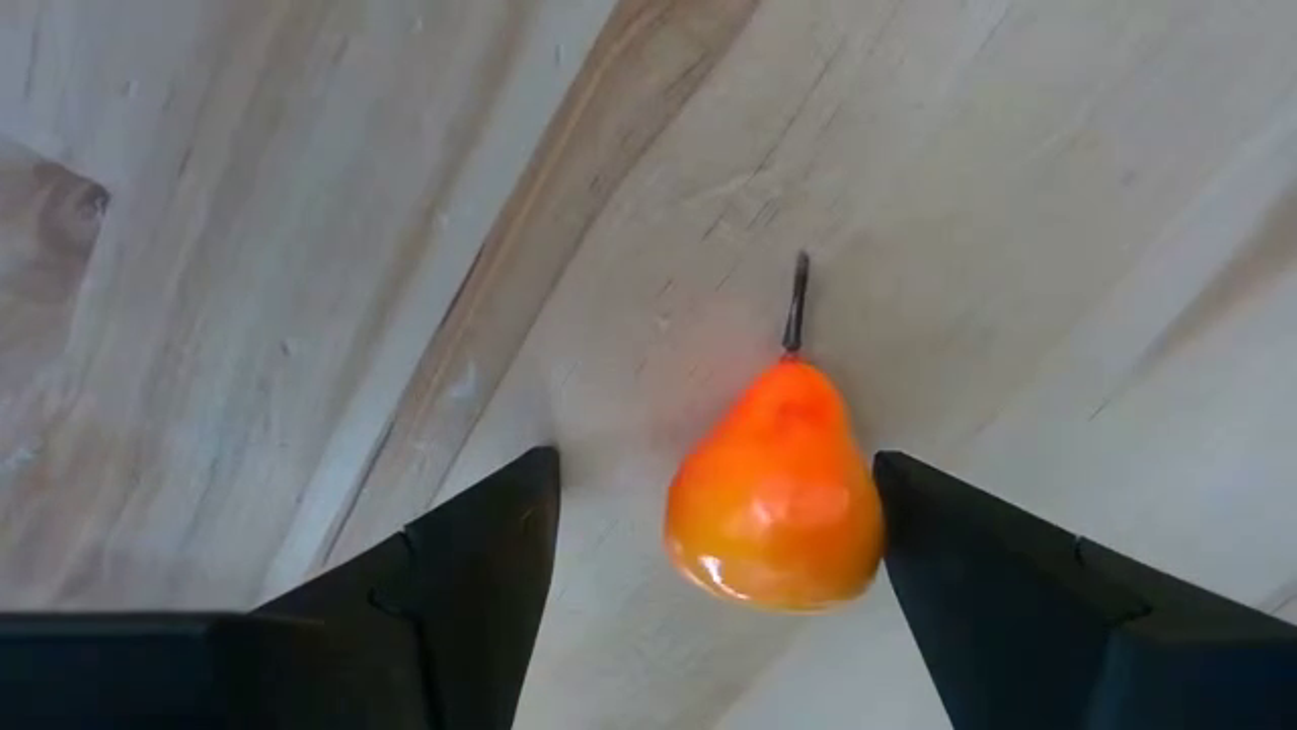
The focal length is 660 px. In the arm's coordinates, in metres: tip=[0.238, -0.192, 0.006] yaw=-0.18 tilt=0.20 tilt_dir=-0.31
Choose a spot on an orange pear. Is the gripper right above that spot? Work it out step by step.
Orange pear: pixel (775, 493)
Spot straight below the gripper: (713, 486)
Gap right in the picture: about 0.003 m
Gap up in the picture: about 0.011 m
Picture right, in the arm's axes = (cos(yaw), sin(yaw)) = (cos(-0.18), sin(-0.18)) = (0.984, -0.179)
Picture up, in the arm's axes = (-sin(yaw), cos(yaw)) = (0.179, 0.984)
Move = gap right * picture right + gap up * picture up = 0.003 * (0.984, -0.179) + 0.011 * (0.179, 0.984) = (0.005, 0.010) m
Target = tip + move = (0.238, -0.192) + (0.005, 0.010) = (0.243, -0.182) m
Distance to move = sqrt(0.005^2 + 0.010^2) = 0.011 m
Lined up (within 0.02 m)? 0.011 < 0.02, so yes
